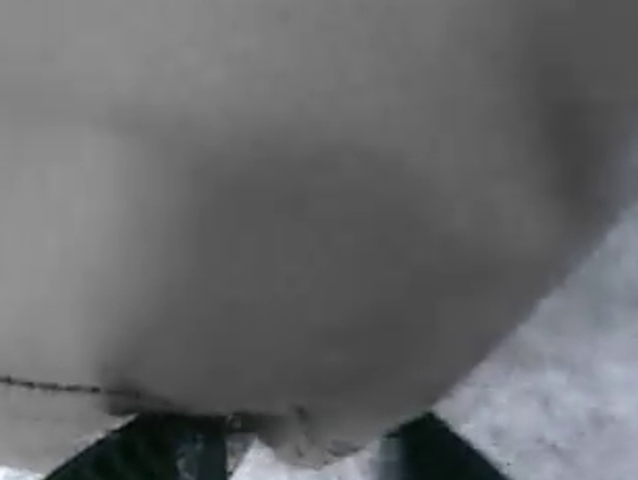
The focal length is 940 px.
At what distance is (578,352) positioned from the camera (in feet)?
0.401

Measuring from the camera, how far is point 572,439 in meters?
0.135

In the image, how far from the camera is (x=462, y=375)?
12.4cm

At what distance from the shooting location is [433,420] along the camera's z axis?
12.4 cm

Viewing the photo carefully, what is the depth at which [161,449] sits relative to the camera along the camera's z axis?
0.118m

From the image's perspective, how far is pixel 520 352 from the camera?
0.122m

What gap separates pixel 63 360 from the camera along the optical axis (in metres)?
0.130

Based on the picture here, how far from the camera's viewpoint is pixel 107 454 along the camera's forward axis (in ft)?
0.373

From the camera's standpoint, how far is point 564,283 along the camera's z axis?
0.112 meters
